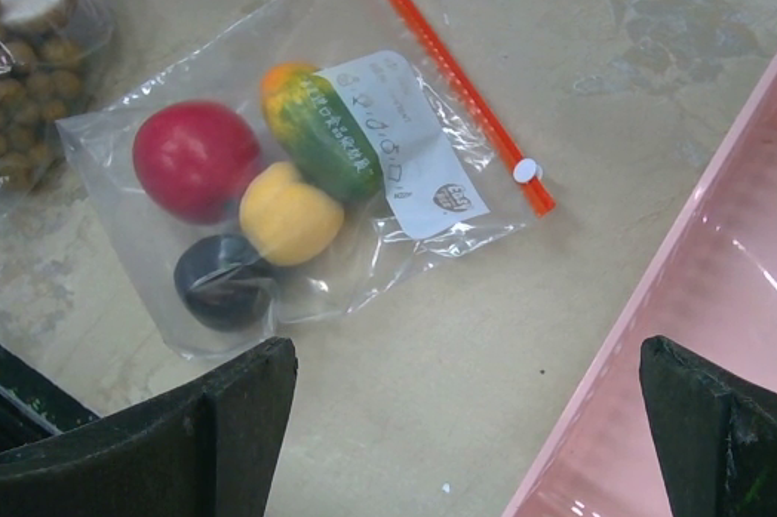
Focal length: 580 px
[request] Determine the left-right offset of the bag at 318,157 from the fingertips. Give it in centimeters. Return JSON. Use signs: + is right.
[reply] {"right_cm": -9.1}
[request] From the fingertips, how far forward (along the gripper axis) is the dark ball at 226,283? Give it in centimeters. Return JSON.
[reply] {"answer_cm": 14.7}
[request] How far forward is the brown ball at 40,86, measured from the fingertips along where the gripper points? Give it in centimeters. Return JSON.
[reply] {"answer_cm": 29.8}
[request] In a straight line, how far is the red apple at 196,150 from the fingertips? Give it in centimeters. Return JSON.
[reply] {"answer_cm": 29.5}
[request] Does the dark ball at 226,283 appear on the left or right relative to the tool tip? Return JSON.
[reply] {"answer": "left"}
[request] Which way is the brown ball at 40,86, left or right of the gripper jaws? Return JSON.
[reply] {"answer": "left"}
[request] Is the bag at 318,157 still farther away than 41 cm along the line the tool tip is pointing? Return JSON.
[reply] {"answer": false}
